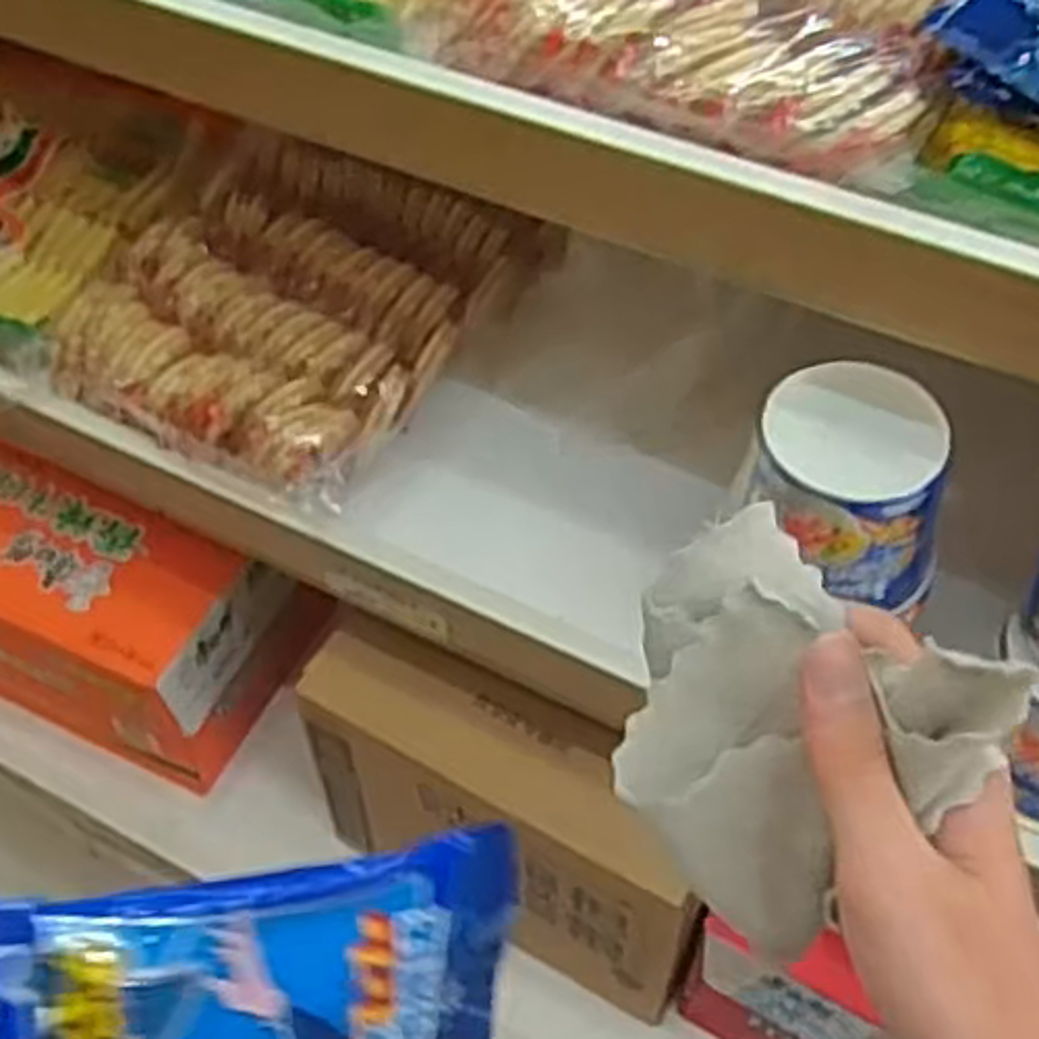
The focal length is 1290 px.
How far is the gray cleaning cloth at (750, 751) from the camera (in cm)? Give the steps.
Edges: (746, 946), (1029, 666)
Actual size ≈ 11.7 cm
Apparent size = √((1029 − 746)² + (946 − 666)²) = 398 px
Depth = focal length × actual size / apparent size = 1290 × 11.7 / 398 = 37.9 cm
